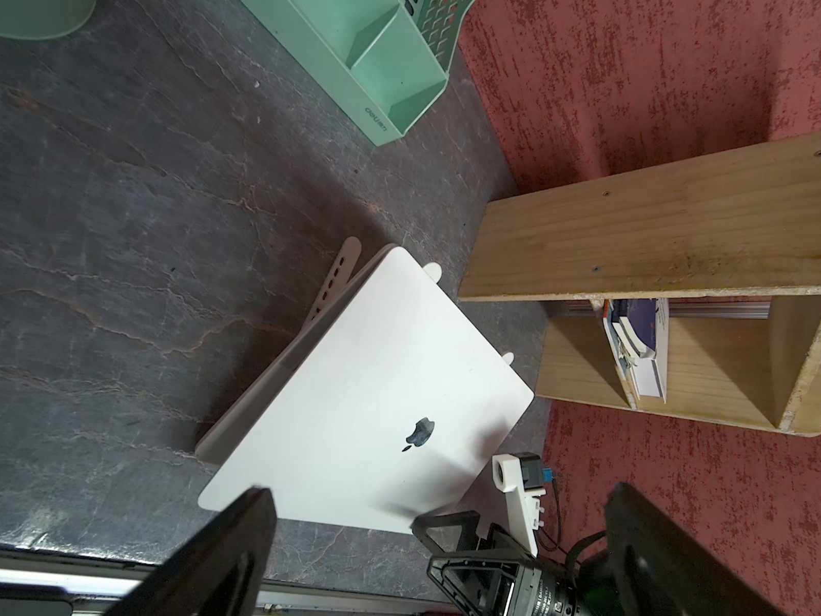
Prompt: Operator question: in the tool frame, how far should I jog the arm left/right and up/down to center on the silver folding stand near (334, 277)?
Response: 11.0 centimetres to the left and 5.3 centimetres down.

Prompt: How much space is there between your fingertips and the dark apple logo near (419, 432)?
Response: 26.0 centimetres.

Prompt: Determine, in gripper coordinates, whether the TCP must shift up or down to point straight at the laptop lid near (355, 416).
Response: Down.

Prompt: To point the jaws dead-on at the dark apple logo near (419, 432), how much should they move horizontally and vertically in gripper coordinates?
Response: 1.9 centimetres to the left and 17.4 centimetres down.

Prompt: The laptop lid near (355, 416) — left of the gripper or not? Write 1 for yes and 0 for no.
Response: 1

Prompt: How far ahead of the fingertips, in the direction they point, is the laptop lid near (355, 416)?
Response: 15.5 centimetres.

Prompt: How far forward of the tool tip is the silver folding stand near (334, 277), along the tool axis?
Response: 27.9 centimetres.

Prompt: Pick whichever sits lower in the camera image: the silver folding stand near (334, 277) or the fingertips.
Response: The fingertips.

